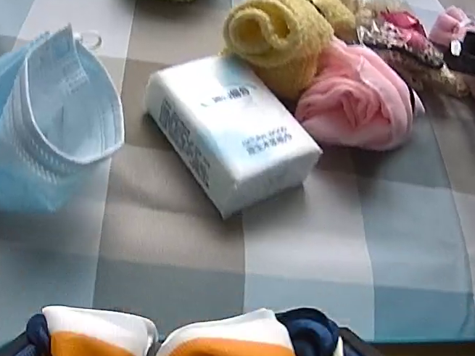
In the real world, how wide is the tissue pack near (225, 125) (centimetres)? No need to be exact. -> 5
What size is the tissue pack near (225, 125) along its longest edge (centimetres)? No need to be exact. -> 8
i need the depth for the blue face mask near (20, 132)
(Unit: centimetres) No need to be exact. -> 19
